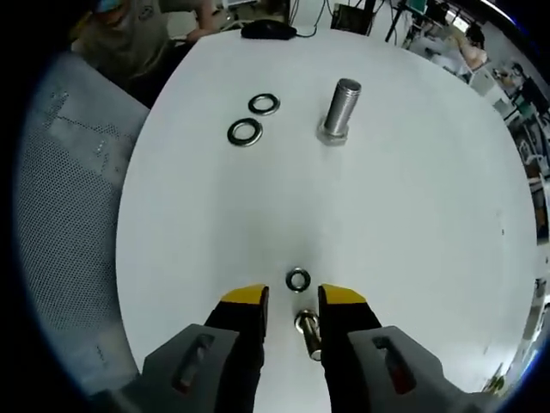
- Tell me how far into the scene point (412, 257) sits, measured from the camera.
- 5.5 in
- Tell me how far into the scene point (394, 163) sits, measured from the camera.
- 6.5 in
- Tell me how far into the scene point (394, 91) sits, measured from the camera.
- 7.9 in
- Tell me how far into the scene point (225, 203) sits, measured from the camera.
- 5.9 in
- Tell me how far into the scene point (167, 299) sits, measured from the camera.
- 4.9 in
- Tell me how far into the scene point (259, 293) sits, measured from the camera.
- 3.6 in
